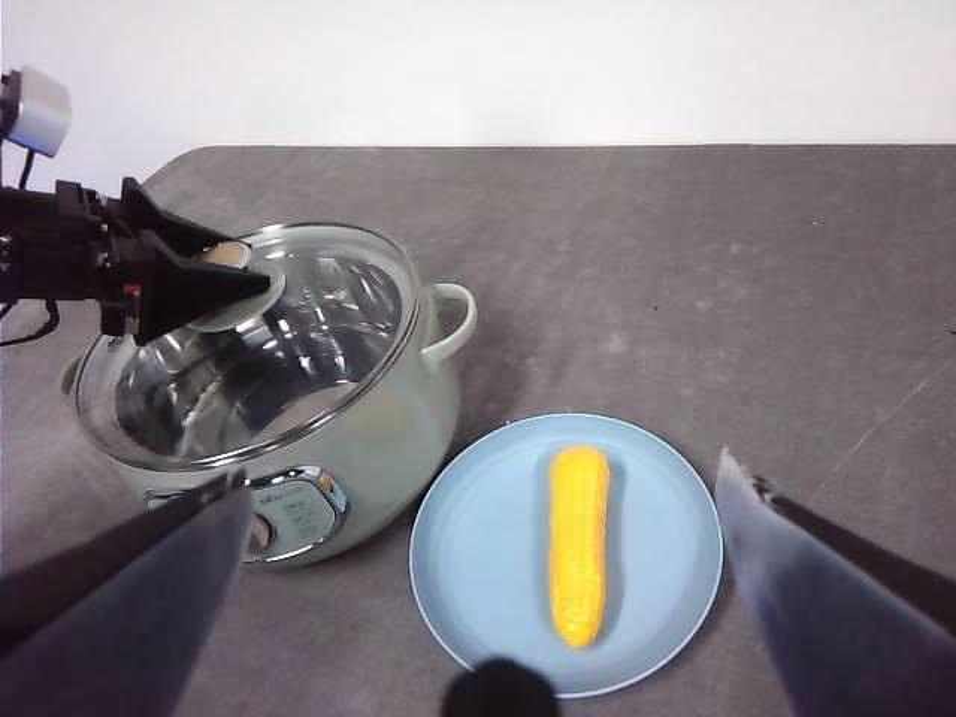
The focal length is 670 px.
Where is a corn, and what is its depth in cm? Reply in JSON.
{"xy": [578, 545], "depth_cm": 41.0}
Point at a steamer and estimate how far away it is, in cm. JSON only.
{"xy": [404, 420], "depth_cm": 43.6}
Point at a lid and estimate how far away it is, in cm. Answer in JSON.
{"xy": [314, 342], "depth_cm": 57.6}
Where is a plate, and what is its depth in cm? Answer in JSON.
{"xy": [478, 568], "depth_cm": 44.8}
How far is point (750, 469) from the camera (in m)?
0.468
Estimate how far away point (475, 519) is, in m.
0.475
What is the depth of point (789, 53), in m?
0.682
